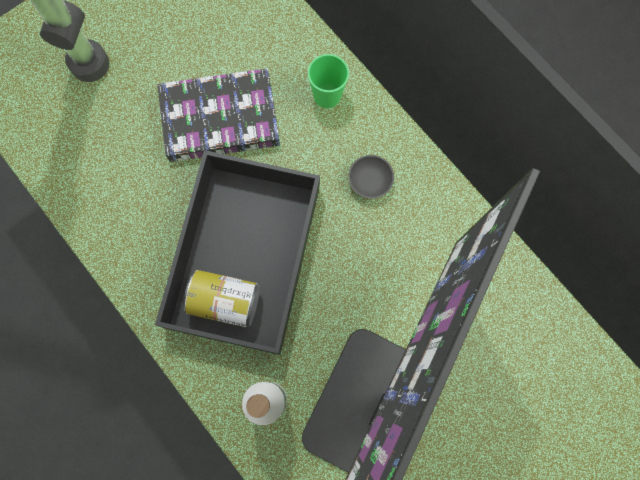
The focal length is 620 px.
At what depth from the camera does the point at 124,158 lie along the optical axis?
3.682ft

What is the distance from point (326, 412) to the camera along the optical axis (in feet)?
3.346

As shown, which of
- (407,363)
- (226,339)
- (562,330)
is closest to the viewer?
(407,363)

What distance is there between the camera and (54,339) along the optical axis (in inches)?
65.61

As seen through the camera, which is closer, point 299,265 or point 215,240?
point 299,265

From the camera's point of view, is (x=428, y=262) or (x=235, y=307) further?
(x=428, y=262)

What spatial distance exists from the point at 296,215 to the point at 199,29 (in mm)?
410

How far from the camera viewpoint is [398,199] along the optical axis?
1.112 m

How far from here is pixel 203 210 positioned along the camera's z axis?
3.608 ft

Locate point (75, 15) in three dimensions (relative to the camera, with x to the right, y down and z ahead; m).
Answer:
(-0.399, -0.367, 1.018)

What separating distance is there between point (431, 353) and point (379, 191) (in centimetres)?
47.2

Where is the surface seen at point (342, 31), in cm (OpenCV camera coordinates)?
(5.5, -50.9, 152.3)

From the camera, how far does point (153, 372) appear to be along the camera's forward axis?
165.1 centimetres

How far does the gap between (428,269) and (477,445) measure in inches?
11.83

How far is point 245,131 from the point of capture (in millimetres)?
1101

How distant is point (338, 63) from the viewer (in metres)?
1.087

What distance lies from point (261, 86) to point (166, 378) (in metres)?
0.884

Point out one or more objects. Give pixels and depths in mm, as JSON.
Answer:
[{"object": "bottle", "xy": [264, 403], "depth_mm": 808}, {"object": "monitor", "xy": [418, 365], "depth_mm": 734}]
